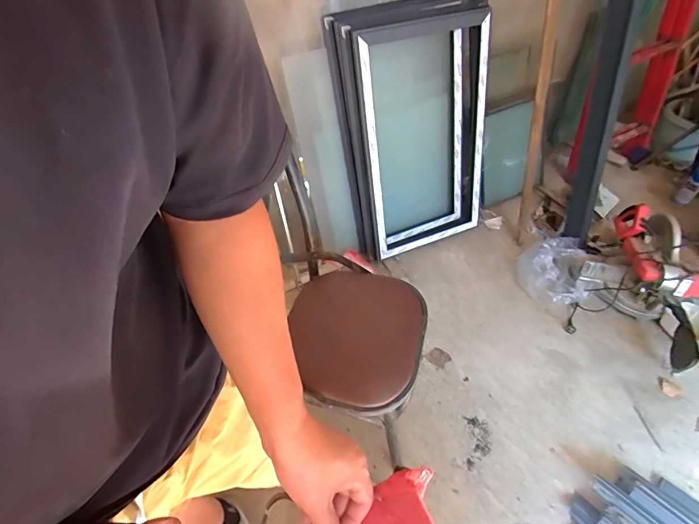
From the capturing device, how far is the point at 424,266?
174.8cm

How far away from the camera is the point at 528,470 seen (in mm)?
1217

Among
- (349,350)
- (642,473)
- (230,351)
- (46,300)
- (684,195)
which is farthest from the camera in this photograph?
(684,195)

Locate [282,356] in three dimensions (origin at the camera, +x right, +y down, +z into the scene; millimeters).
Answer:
(-68, 95, 391)

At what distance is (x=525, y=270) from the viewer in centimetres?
166.0

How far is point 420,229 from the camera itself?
71.24 inches

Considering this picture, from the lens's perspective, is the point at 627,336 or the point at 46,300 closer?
the point at 46,300

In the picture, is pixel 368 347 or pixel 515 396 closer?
pixel 368 347

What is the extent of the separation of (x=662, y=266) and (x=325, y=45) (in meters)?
1.413

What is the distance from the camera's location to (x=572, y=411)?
4.370 feet

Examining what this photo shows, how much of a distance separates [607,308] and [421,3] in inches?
52.87

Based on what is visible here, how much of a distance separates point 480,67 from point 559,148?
983 mm

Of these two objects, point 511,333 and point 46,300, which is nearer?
point 46,300

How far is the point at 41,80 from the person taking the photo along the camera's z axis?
0.150 metres

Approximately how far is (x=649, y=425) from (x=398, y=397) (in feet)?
3.212

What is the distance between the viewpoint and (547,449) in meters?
1.259

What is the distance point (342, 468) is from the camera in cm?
39.3

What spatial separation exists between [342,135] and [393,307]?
0.757m

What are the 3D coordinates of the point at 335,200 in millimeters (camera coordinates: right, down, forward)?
(-63, -273, 1705)

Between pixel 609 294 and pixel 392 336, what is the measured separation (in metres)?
1.041

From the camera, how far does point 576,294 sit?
1.483 meters

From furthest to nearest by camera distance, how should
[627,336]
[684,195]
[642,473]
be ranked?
[684,195], [627,336], [642,473]

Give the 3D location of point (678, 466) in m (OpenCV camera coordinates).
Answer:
(1.030, 0.642, 1.211)
